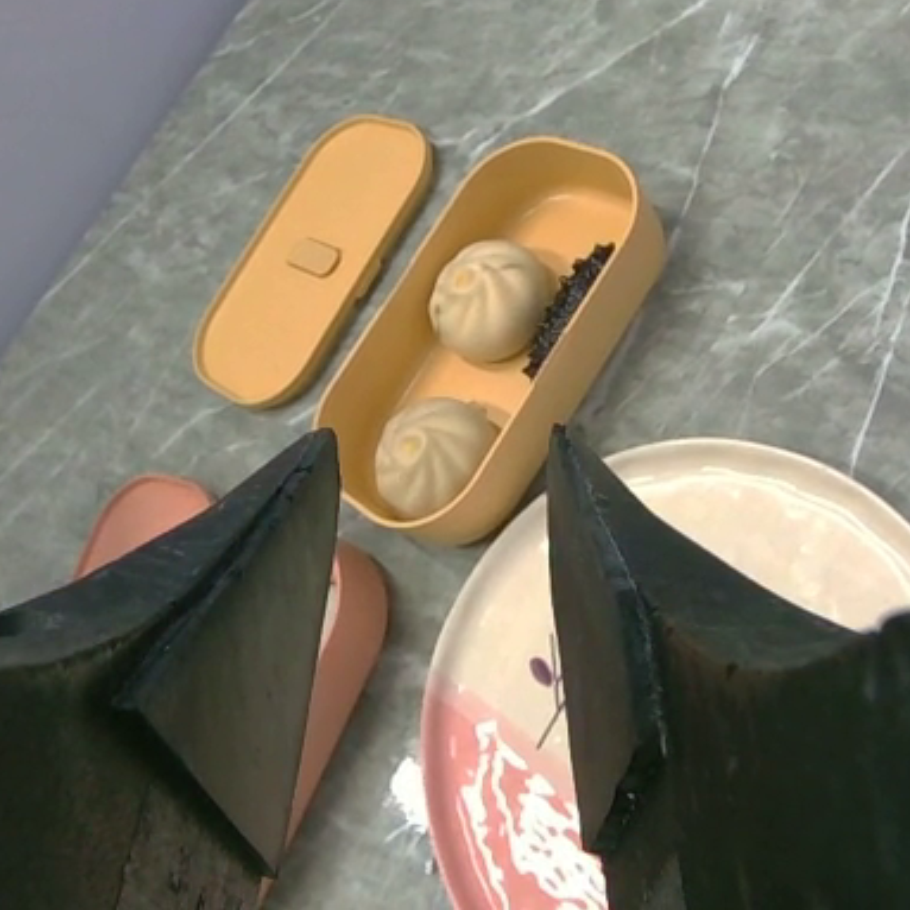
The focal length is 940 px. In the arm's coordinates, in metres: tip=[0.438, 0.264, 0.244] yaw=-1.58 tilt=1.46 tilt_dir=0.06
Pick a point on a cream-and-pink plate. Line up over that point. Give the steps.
Cream-and-pink plate: at (811, 533)
Where the gripper would land: (808, 703)
Gap right in the picture ≈ 0.013 m
Gap up in the picture ≈ 0.055 m
Picture right, in the arm's axes = (cos(yaw), sin(yaw)) = (cos(-1.58), sin(-1.58)) = (-0.009, -1.000)
Picture up, in the arm's axes = (-sin(yaw), cos(yaw)) = (1.000, -0.009)
Move = gap right * picture right + gap up * picture up = 0.013 * (-0.009, -1.000) + 0.055 * (1.000, -0.009) = (0.055, -0.013) m
Target = tip + move = (0.438, 0.264) + (0.055, -0.013) = (0.493, 0.251) m
Distance to move = sqrt(0.055^2 + (-0.013)^2) = 0.057 m
Lined up before the move (within 0.02 m)? 0.057 >= 0.02, so no
